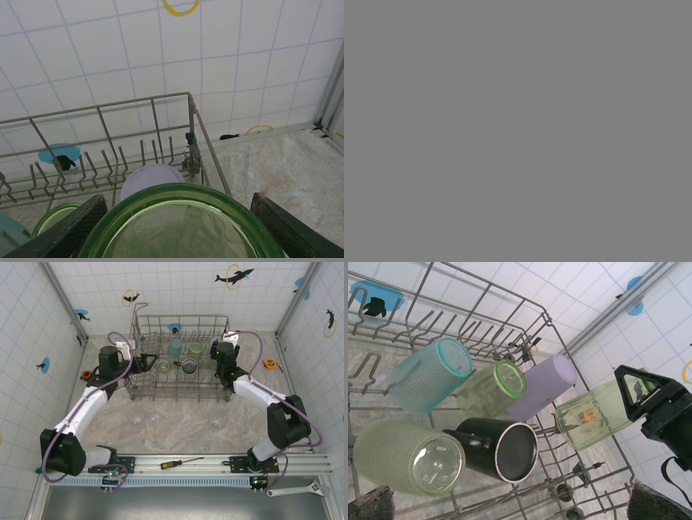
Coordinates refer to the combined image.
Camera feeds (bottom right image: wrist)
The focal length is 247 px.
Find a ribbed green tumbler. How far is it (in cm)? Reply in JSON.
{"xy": [408, 456], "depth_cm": 20.8}
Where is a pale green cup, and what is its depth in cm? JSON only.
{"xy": [591, 419], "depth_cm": 36.4}
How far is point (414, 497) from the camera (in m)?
0.329
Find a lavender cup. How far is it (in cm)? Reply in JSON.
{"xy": [546, 385], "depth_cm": 41.3}
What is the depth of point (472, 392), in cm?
38.2
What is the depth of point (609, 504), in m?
0.593
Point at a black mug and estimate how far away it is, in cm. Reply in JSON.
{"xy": [496, 447], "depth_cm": 29.3}
